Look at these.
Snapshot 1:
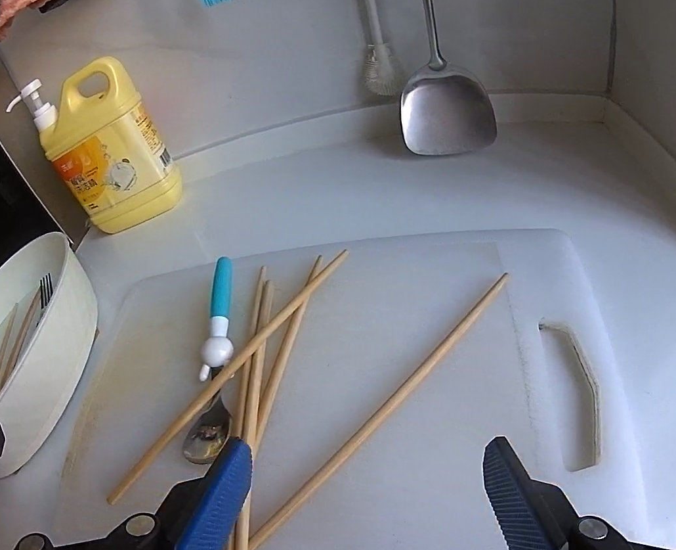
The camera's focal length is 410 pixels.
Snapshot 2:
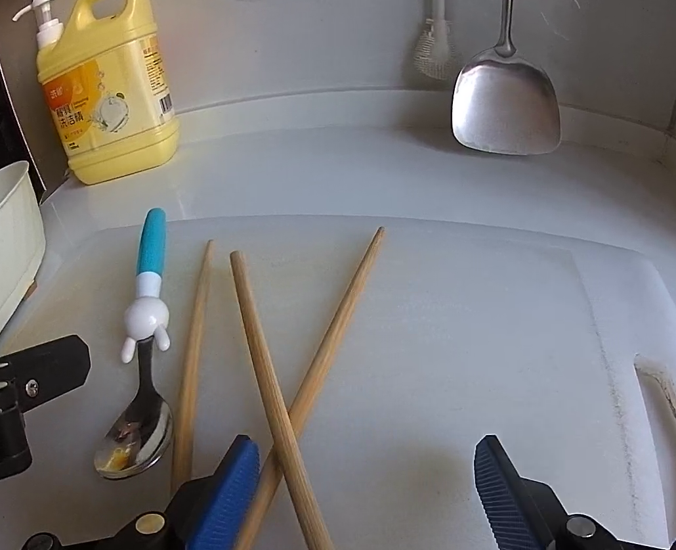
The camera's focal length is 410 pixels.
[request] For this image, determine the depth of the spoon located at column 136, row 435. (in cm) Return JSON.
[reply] {"estimate_cm": 12.1}
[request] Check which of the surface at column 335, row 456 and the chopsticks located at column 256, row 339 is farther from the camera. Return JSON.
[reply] {"estimate": "chopsticks located at column 256, row 339"}
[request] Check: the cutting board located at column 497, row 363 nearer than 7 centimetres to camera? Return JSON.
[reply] {"estimate": false}
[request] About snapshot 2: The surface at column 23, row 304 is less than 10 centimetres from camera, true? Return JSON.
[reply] {"estimate": false}
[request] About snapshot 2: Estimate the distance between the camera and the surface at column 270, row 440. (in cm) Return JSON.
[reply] {"estimate_cm": 13.1}
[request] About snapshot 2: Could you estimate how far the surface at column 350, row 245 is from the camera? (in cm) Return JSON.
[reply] {"estimate_cm": 21.4}
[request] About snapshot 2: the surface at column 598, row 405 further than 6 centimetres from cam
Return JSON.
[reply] {"estimate": true}
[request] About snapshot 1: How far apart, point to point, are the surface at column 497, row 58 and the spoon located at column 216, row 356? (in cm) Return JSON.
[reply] {"estimate_cm": 42.7}
